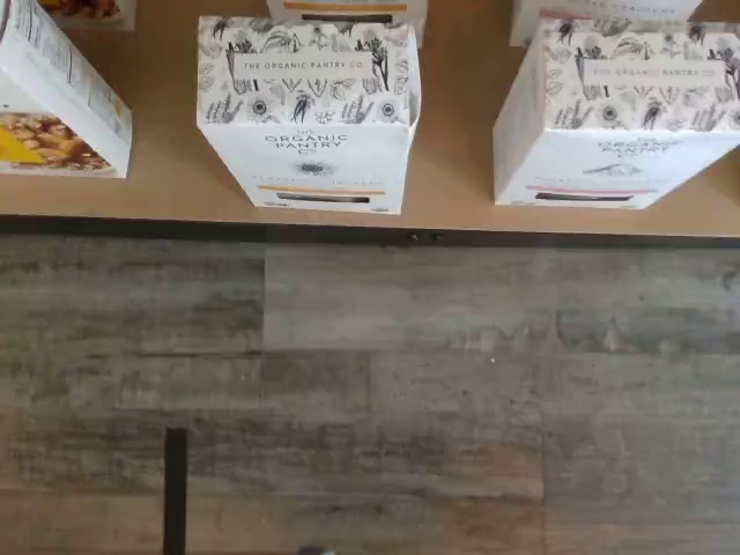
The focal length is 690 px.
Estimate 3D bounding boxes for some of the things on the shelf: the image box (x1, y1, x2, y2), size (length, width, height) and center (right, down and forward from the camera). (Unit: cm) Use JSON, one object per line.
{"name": "white patterned box", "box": [198, 16, 421, 214], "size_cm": [12.3, 6.6, 19.2], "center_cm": [-3.3, -9.5, 47.9]}

